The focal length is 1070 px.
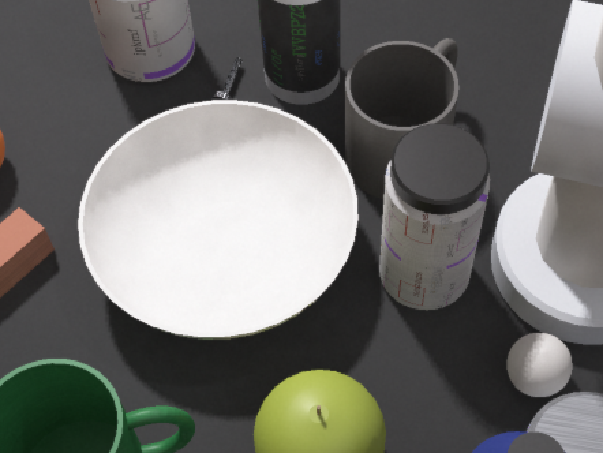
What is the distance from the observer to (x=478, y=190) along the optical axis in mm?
635

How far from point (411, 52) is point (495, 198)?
4.94 inches

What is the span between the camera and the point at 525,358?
2.245ft

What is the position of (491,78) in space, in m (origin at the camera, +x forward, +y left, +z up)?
(0.854, -0.151, 0.118)

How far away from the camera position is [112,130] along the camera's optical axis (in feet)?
2.749

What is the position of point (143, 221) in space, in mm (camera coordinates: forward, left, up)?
(780, 114, 3)

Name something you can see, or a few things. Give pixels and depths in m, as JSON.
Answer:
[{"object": "ball", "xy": [539, 364], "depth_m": 0.680}]

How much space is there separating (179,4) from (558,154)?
13.59 inches

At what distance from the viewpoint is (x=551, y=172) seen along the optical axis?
1.990 ft

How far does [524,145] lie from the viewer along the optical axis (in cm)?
81.9

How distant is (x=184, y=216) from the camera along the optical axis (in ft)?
2.592

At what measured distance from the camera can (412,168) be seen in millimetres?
642

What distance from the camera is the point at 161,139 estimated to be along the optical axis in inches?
30.97
